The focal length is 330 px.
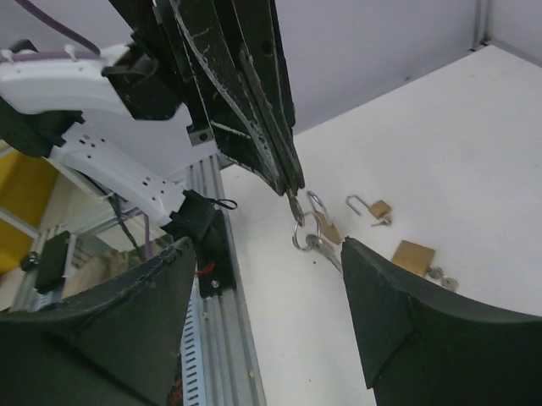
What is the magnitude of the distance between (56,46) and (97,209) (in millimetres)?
435

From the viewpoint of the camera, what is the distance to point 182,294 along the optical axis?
118 mm

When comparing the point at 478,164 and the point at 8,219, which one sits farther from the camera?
the point at 8,219

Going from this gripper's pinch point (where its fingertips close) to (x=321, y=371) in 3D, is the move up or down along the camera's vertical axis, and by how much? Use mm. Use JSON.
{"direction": "down", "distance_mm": 212}

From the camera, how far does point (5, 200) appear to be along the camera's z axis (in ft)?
7.43

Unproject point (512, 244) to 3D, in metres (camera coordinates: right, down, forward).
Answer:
(0.343, 0.055, 0.465)

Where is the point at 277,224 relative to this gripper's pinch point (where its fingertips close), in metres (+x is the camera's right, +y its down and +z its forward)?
(0.011, 0.020, 0.497)

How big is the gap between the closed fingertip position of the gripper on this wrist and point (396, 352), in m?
0.08

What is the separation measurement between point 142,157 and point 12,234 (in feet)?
6.52

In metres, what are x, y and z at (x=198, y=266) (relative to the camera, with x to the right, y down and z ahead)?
(-0.144, 0.120, 0.642)

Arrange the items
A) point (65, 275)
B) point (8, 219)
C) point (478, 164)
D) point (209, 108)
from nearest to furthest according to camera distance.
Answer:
1. point (209, 108)
2. point (478, 164)
3. point (65, 275)
4. point (8, 219)

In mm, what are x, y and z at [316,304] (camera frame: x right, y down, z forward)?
(69, 156, 514)

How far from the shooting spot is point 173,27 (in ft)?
0.63

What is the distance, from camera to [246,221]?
681 millimetres

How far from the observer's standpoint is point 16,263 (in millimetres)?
2184

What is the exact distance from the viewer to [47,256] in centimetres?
82.1

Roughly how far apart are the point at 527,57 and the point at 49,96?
0.88m

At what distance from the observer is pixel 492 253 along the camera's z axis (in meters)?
0.47

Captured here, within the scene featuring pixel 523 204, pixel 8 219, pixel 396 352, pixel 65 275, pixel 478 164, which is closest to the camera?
pixel 396 352

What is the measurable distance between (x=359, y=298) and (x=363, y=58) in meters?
0.81

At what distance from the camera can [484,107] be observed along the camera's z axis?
64.3 centimetres

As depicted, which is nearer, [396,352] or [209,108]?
[396,352]

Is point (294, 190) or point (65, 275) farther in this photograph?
point (65, 275)

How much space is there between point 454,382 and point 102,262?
112.1cm

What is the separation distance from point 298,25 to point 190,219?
1.571 feet

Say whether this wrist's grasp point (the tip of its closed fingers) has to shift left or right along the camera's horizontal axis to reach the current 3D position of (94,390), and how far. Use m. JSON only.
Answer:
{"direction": "left", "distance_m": 0.034}

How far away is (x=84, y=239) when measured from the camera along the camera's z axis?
0.90 metres
